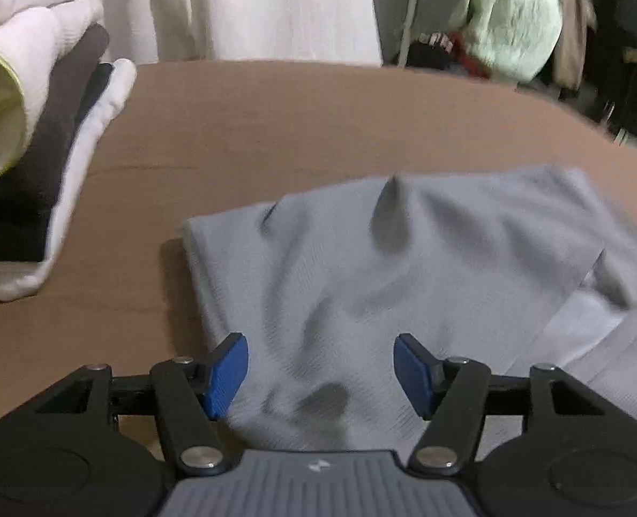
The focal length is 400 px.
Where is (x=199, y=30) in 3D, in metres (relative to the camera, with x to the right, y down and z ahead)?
(-0.313, -0.608, 0.903)

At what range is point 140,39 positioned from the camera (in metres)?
0.89

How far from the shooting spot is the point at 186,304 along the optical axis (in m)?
0.22

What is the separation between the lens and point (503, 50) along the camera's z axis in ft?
3.67

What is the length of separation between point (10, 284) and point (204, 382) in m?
0.19

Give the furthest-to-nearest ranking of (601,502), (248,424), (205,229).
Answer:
(205,229)
(248,424)
(601,502)

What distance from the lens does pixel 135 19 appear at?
2.814ft

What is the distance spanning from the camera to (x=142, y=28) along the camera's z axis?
88.1 centimetres

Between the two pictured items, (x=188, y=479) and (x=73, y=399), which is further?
(x=73, y=399)

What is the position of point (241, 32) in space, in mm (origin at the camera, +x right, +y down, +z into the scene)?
(-192, -571, 883)

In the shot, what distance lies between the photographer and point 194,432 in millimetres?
71

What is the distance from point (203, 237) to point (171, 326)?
70mm

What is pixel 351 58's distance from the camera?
982mm

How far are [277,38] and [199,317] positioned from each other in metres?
0.92

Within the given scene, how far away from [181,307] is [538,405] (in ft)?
0.63

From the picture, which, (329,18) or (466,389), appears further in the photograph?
(329,18)

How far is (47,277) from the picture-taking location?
217mm
